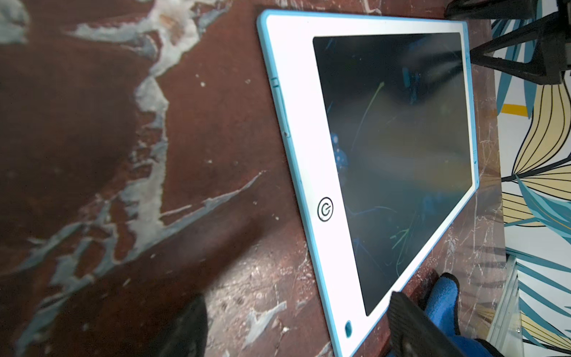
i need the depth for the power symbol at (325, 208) 13.7 centimetres
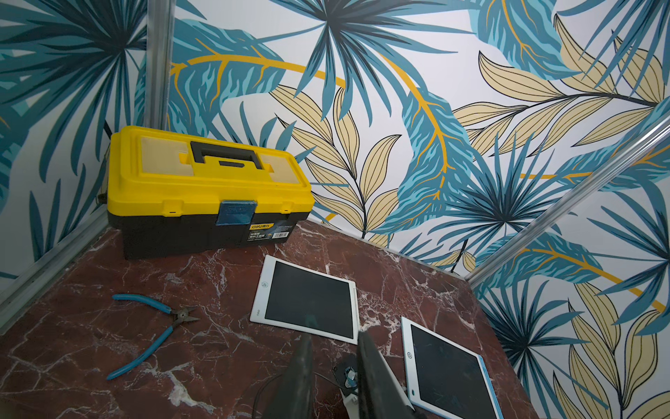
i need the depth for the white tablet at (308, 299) 54.2 centimetres
